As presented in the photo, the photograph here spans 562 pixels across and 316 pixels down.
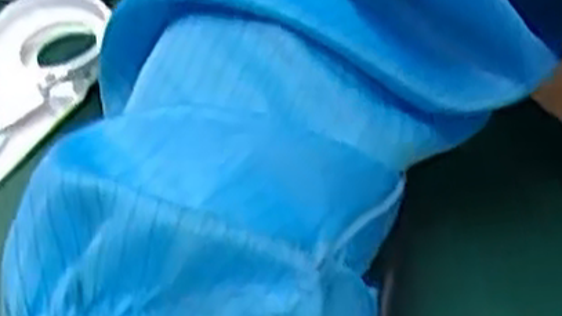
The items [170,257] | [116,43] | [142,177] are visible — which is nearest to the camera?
[170,257]

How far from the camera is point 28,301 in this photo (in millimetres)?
254

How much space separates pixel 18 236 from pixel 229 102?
6.5cm

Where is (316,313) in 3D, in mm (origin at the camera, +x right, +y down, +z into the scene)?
(8, 36, 242)

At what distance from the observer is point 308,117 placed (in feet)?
0.93

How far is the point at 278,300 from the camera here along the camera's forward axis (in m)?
0.24

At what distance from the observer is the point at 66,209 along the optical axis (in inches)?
9.82

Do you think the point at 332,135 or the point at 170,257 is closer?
the point at 170,257

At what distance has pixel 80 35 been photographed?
1.307 ft

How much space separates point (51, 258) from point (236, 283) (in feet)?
0.15

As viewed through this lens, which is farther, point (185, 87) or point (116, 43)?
point (116, 43)

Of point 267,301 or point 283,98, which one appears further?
point 283,98

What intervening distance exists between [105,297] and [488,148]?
0.482 feet

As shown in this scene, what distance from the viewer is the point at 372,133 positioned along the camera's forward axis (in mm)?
292

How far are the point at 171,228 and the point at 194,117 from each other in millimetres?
49

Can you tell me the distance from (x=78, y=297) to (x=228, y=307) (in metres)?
0.03

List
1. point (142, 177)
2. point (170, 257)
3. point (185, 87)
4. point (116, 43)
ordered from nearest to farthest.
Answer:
1. point (170, 257)
2. point (142, 177)
3. point (185, 87)
4. point (116, 43)

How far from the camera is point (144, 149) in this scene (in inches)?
10.50

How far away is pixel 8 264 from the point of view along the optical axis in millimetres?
270

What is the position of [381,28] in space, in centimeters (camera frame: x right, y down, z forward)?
(2.9, -3.7, 30.0)

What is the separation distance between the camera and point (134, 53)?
333 millimetres

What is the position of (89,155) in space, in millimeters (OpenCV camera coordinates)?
(-48, -1, 261)

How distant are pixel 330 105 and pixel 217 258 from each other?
6.9 centimetres
